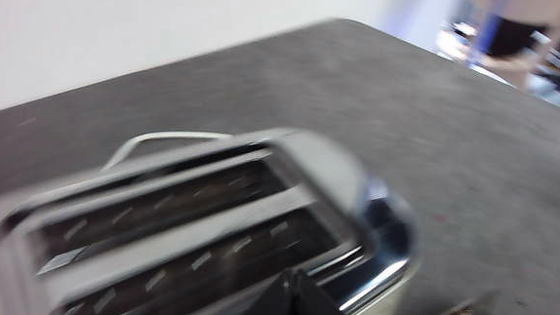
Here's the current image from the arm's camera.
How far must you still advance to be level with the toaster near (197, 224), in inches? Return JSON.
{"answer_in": 4.2}

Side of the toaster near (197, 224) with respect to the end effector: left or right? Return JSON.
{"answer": "left"}

